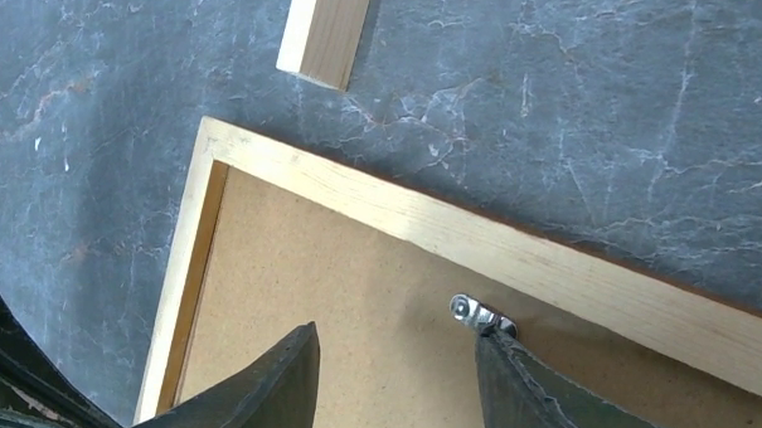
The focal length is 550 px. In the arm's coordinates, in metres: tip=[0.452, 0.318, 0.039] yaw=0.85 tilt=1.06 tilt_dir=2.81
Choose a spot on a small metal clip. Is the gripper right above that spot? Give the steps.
Small metal clip: pixel (470, 311)
Where the gripper would land: (435, 332)
Gap right in the picture ≈ 0.012 m
Gap up in the picture ≈ 0.007 m
Picture right, in the arm's axes = (cos(yaw), sin(yaw)) = (cos(0.85), sin(0.85)) = (0.660, 0.751)
Picture up, in the arm's axes = (-sin(yaw), cos(yaw)) = (-0.751, 0.660)
Move = gap right · picture right + gap up · picture up = 0.012 · (0.660, 0.751) + 0.007 · (-0.751, 0.660) = (0.003, 0.014) m
Target = tip + move = (0.452, 0.318) + (0.003, 0.014) = (0.455, 0.332) m
Distance to move = √(0.003² + 0.014²) = 0.014 m
Lined up (within 0.02 m)? 0.014 < 0.02, so yes
